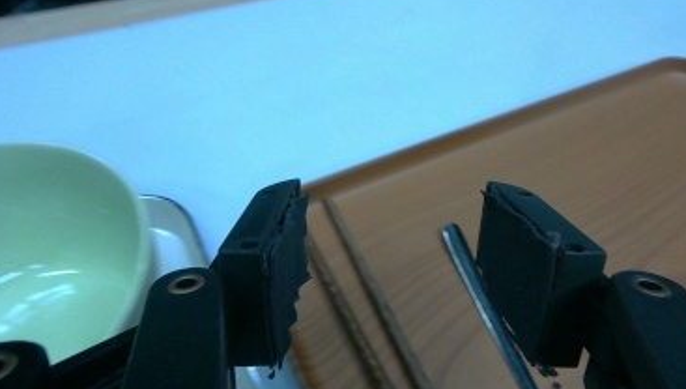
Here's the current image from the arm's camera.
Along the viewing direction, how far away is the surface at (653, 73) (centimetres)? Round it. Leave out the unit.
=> 31
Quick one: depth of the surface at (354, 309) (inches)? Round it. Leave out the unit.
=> 7
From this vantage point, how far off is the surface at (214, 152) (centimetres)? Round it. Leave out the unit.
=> 25
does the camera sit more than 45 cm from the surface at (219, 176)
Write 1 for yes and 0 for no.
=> 0
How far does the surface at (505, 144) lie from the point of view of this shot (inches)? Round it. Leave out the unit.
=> 10
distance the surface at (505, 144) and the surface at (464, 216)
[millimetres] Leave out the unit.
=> 68
